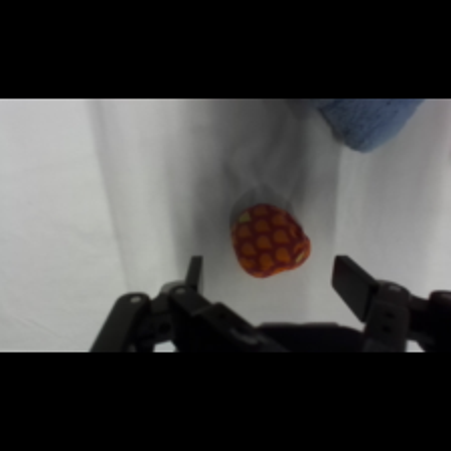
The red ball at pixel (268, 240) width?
2.2 inches
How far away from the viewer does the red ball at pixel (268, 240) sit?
7.9 inches
